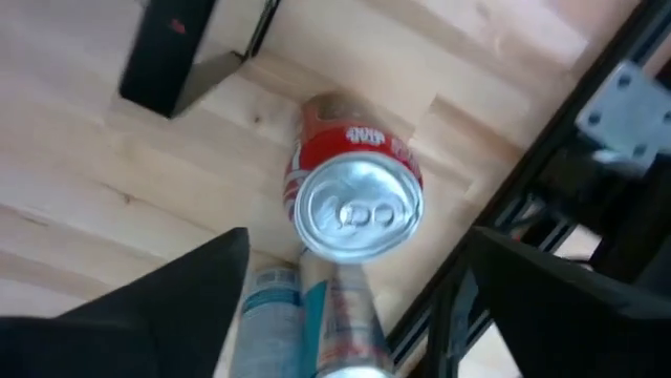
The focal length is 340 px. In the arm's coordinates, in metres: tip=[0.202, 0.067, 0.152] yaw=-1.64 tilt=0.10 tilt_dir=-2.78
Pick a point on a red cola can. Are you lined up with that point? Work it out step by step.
Red cola can: at (356, 200)
Going straight down, the gripper lands at: (355, 194)
Error right in the picture ≈ 0.000 m
Error up in the picture ≈ -0.002 m
Picture right, in the arm's axes = (cos(yaw), sin(yaw)) = (cos(-1.64), sin(-1.64)) = (-0.069, -0.998)
Picture up, in the arm's axes = (-sin(yaw), cos(yaw)) = (0.998, -0.069)
Move = error right · picture right + error up · picture up = 0.000 · (-0.069, -0.998) + (-0.002) · (0.998, -0.069) = (-0.002, 0.000) m
New position = tip + move = (0.202, 0.067) + (-0.002, 0.000) = (0.200, 0.067) m
Length of the move = √((-0.002)² + 0.000²) = 0.002 m
Lined up (within 0.02 m)? 0.002 < 0.02, so yes
